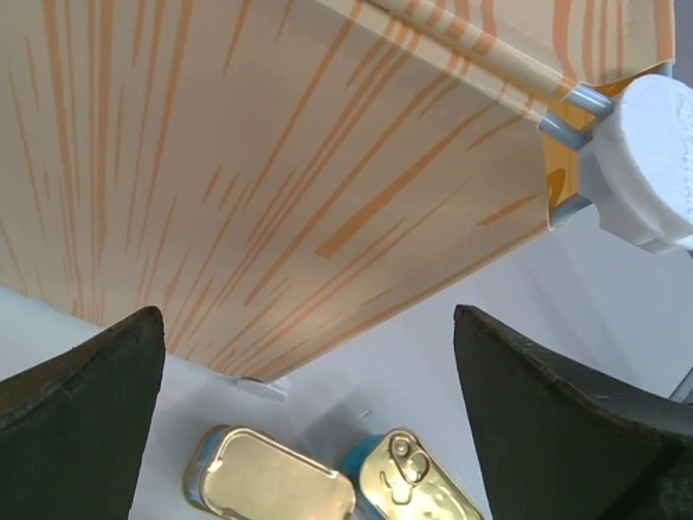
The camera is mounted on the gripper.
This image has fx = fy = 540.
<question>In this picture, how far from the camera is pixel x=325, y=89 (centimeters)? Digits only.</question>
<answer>11.5</answer>
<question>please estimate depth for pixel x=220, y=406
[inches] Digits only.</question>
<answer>14.5</answer>
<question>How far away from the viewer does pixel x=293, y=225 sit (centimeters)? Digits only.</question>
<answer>16.9</answer>
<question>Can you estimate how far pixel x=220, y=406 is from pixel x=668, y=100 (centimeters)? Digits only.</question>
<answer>32.8</answer>
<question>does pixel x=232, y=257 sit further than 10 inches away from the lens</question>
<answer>No.</answer>
